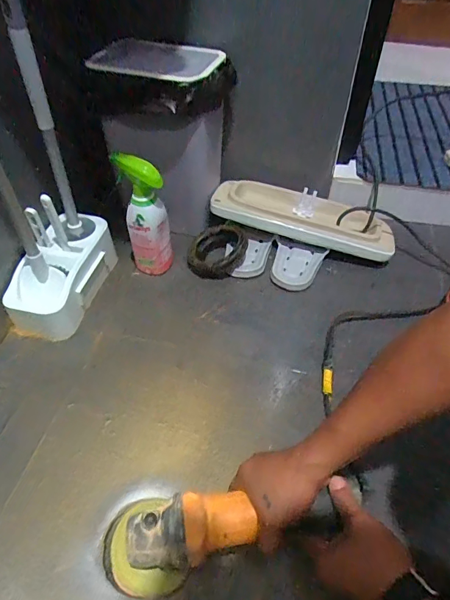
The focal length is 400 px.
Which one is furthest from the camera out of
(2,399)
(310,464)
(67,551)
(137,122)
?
(137,122)

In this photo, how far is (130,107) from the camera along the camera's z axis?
0.662 metres

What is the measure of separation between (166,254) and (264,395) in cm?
31.9

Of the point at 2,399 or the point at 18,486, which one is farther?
the point at 2,399

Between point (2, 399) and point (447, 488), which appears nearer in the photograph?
point (447, 488)

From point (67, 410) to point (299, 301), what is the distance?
429 mm

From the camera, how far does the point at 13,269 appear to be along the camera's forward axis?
25.39 inches

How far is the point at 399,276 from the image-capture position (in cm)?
78.8

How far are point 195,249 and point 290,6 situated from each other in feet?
1.368

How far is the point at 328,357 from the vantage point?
65.9cm

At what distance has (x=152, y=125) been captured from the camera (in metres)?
0.678

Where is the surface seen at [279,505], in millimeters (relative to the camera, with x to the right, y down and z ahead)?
(56, 211, 413)

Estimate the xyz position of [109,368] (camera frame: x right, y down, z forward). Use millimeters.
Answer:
(-186, 110, 645)

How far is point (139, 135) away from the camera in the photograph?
0.702m

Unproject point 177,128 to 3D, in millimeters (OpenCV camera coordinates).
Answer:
(-80, -285, 668)

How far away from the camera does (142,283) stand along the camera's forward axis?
763 mm

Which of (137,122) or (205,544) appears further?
(137,122)

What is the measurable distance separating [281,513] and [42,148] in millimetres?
592

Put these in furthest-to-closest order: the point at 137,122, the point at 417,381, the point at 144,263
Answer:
the point at 144,263 > the point at 137,122 > the point at 417,381

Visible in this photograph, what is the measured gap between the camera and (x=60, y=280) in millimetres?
659

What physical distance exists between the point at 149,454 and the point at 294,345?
29.2cm

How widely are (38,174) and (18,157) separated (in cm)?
3.8

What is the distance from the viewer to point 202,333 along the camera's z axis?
2.269 ft
